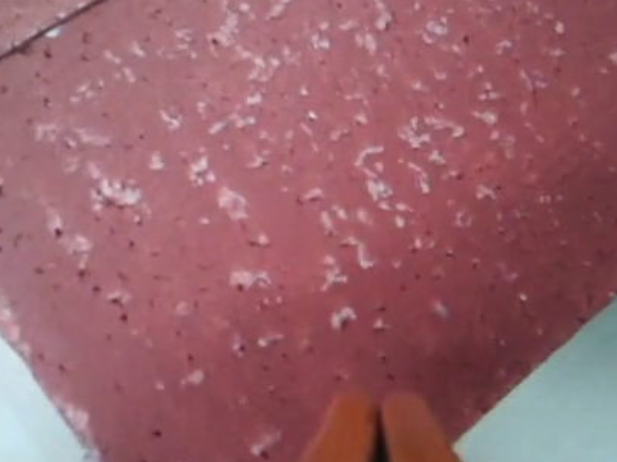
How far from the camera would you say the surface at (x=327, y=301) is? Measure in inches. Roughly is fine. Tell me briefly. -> The camera is separated from the surface at (x=327, y=301) by 6 inches.
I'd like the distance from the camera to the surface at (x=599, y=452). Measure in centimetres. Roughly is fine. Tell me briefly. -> From the viewpoint of this photo, the surface at (x=599, y=452) is 20 centimetres away.
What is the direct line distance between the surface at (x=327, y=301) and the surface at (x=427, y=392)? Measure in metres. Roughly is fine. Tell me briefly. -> The 3D distance between the surface at (x=327, y=301) and the surface at (x=427, y=392) comes to 0.03 metres.
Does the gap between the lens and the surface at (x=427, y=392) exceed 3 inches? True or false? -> True
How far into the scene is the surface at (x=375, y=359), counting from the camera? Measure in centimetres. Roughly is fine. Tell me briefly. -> The camera is separated from the surface at (x=375, y=359) by 15 centimetres.
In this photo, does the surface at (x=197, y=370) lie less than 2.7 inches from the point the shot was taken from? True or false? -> False
